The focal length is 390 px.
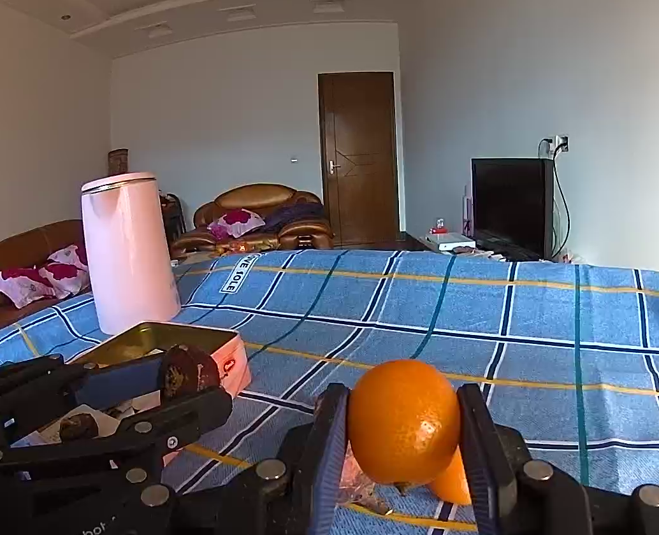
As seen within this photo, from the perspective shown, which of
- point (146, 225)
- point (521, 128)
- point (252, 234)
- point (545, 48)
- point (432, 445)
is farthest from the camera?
point (252, 234)

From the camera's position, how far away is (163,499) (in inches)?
2.64

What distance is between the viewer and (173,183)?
429.5 cm

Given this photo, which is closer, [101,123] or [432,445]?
[432,445]

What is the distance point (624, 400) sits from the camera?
22.9cm

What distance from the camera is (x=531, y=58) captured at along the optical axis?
1.603 meters

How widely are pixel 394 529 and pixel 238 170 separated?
14.704 feet

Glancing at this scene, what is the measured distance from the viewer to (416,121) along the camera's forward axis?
378.4cm

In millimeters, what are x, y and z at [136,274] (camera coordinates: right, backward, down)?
(-271, -499, 6)

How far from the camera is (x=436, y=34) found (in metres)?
2.868

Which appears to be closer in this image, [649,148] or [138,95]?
[649,148]

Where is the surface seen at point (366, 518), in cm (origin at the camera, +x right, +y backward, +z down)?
(1.5, -18.5, 13.8)

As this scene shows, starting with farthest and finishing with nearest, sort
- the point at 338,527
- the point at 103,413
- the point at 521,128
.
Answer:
the point at 521,128, the point at 103,413, the point at 338,527

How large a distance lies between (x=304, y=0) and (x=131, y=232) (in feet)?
13.075

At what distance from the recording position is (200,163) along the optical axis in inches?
168.38

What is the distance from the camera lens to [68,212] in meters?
3.366

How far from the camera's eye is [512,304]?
0.391 m

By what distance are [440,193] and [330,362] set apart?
3.166 m

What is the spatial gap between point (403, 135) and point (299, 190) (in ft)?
4.461

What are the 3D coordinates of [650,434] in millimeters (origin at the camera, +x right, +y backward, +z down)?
(218, -184, 115)

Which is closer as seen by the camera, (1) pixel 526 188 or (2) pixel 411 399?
(2) pixel 411 399

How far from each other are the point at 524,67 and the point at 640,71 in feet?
2.778

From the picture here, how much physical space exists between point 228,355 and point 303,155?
4300 millimetres
